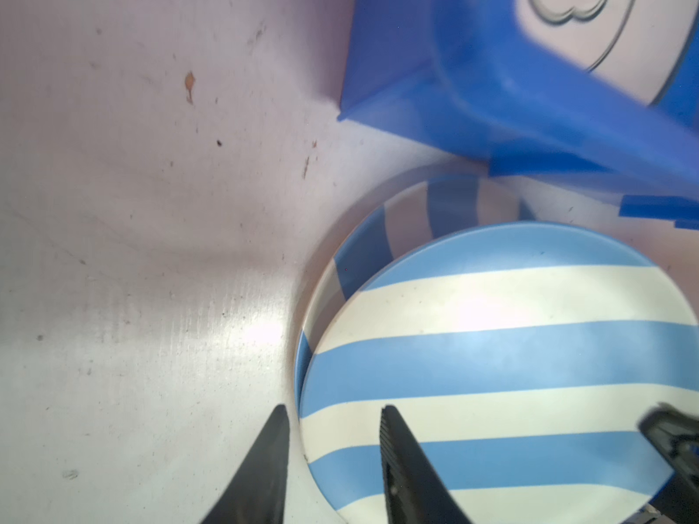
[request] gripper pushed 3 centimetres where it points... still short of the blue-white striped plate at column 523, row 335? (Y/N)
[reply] Y
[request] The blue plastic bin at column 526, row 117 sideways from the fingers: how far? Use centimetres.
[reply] right by 4.5 centimetres
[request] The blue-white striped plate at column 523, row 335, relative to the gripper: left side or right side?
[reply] right
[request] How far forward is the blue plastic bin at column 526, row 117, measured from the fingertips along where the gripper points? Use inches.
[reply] 0.5 inches
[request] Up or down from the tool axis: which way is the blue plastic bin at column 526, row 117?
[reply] up
